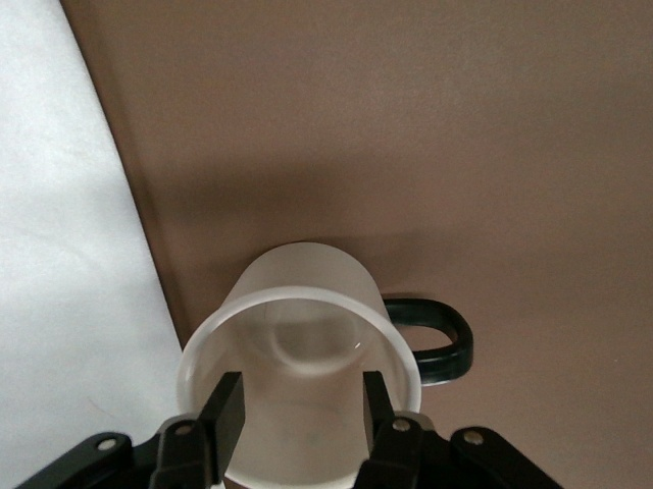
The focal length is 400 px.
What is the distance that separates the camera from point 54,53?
197mm

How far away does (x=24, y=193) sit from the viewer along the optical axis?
21.6cm

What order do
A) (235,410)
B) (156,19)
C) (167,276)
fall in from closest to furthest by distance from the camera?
(235,410) < (156,19) < (167,276)

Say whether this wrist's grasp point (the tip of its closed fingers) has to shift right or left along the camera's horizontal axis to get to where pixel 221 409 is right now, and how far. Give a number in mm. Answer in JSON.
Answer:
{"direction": "left", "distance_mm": 24}

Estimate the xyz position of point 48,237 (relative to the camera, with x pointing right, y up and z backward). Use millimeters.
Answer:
(-160, 5, -223)

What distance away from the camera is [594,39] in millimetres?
197

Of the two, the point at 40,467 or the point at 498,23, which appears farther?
the point at 40,467

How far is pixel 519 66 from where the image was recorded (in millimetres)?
201

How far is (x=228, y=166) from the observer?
0.214 meters

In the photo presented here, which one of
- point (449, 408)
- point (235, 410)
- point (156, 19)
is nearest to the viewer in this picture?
point (235, 410)

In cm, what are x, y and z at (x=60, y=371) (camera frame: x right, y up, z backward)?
(-16.8, -7.9, -24.5)

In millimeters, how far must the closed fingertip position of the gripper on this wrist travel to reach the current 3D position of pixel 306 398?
62

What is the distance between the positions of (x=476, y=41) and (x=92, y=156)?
210mm

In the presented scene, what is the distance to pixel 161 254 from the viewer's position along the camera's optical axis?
0.747 feet

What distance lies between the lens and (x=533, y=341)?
0.795 ft

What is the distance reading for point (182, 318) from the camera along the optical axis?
239mm

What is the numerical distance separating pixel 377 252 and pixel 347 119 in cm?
7.5

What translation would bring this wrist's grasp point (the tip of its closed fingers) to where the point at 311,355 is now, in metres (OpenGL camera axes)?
(0.000, -0.008, -0.081)

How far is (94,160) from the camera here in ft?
0.695

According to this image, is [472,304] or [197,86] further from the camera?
[472,304]

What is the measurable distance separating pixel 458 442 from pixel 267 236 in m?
0.150

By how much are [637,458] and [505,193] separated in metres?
0.211

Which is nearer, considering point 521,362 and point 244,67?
point 244,67

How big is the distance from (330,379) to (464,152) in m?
0.150

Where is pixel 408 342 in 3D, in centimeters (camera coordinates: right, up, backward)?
(4.9, -5.9, -24.2)

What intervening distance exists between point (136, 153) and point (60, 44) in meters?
0.062

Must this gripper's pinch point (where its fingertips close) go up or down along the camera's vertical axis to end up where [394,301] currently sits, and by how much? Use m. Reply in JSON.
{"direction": "up", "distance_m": 0.029}
